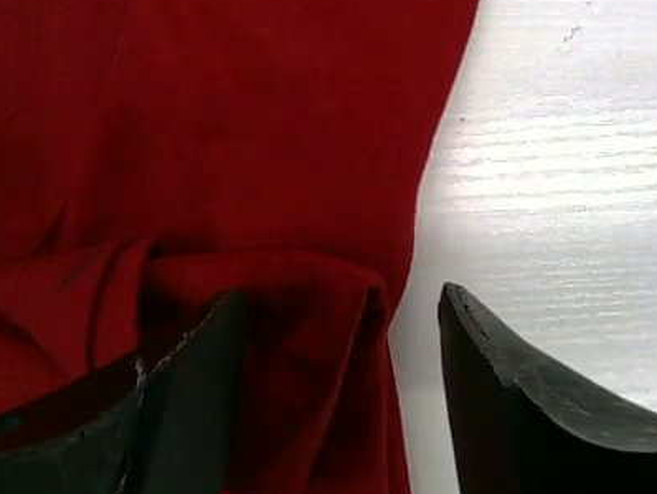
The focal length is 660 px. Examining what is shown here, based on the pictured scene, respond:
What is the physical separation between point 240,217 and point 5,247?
0.196 ft

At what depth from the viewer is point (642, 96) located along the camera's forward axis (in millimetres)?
166

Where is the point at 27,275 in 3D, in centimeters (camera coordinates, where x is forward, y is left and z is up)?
(15.0, 6.8, -0.6)

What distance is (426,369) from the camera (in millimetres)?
177

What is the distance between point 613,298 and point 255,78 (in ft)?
0.362

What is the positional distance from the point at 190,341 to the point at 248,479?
58mm

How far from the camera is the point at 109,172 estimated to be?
0.165 meters

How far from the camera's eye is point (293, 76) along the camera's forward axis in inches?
6.36

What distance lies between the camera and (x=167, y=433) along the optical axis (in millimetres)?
91

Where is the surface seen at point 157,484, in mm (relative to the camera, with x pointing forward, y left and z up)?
(88, 22, -31)

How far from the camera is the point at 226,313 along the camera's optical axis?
0.427 ft

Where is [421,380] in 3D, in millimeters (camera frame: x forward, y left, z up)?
(177, -25, -36)

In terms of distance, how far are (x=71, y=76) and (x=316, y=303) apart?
0.278ft

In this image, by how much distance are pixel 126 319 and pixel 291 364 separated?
0.039m

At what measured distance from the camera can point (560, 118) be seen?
0.168 metres

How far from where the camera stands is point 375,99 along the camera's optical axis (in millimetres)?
162

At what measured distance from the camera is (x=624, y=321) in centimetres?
17.2
